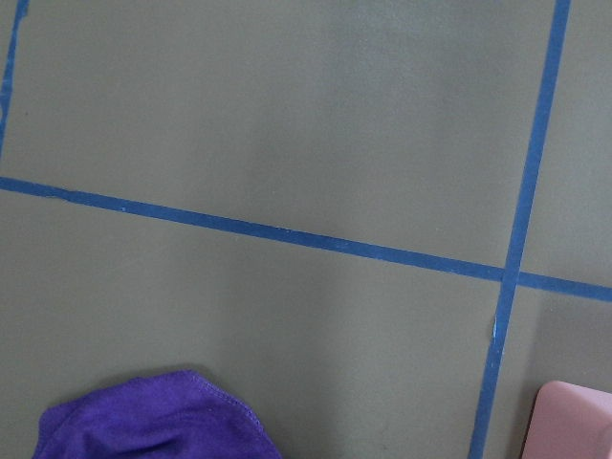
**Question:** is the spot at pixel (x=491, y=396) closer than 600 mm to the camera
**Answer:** Yep.

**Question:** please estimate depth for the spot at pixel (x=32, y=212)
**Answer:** About 342 mm.

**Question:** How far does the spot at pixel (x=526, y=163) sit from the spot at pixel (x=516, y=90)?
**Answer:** The distance is about 52 mm.

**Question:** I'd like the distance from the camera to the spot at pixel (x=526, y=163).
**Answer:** 306 mm, roughly.

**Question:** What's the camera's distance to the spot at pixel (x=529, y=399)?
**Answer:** That's 307 mm.

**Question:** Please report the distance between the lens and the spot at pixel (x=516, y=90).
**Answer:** Roughly 306 mm.

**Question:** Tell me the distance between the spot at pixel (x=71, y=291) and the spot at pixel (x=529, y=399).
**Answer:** It comes to 345 mm.

